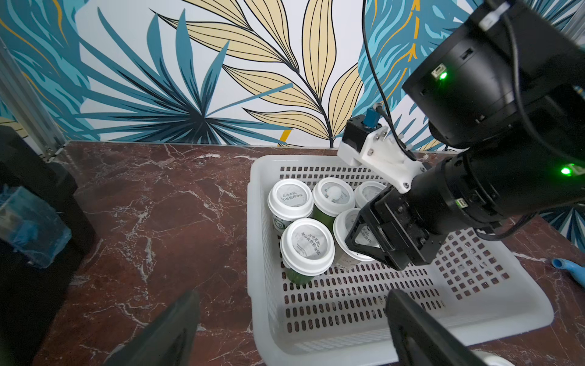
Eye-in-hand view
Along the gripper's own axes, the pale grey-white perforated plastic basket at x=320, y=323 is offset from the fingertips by 4 centimetres right, 20 centimetres down and 10 centimetres forward.
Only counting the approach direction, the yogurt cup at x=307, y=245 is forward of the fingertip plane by 14 centimetres.
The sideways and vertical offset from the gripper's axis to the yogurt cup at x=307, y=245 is 2 centimetres right and 10 centimetres down.
